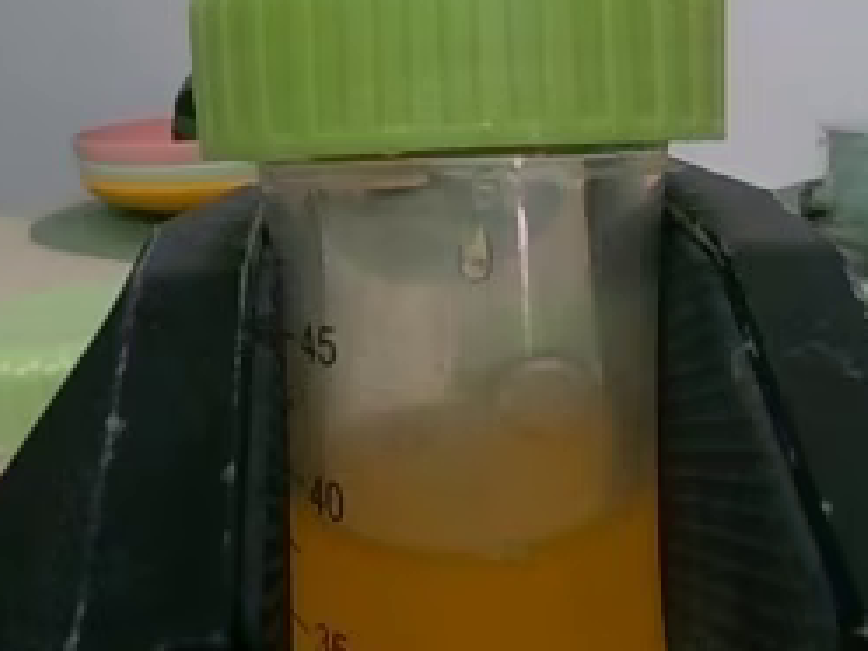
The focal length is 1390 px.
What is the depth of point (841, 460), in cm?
6.5
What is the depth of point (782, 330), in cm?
7.5
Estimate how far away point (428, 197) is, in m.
0.08
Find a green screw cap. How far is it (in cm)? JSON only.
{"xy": [484, 36], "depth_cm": 7.7}
